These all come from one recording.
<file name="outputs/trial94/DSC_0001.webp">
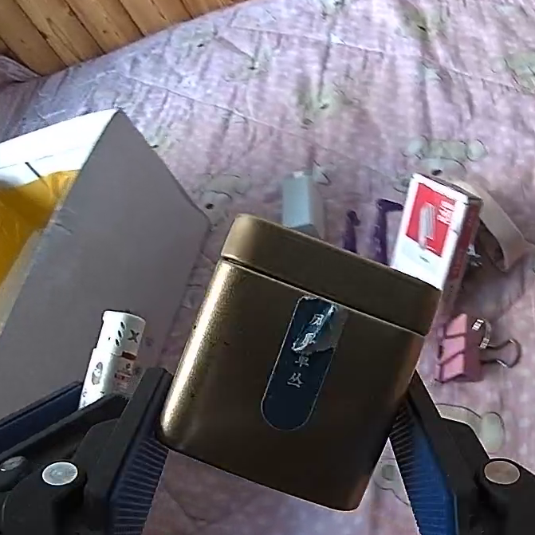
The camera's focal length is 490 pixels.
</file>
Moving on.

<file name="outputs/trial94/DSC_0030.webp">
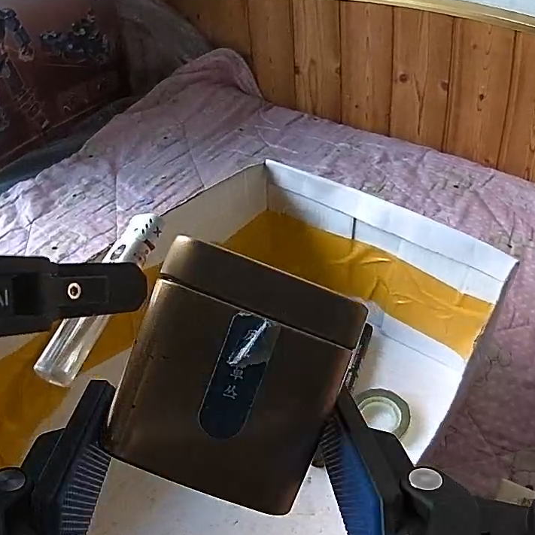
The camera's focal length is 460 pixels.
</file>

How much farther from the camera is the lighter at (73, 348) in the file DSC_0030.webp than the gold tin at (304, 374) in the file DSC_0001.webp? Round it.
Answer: 3 inches
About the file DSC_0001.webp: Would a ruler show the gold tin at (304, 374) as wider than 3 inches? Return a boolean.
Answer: false
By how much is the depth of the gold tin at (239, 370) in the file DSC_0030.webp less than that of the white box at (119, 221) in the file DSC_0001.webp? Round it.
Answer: 7 inches
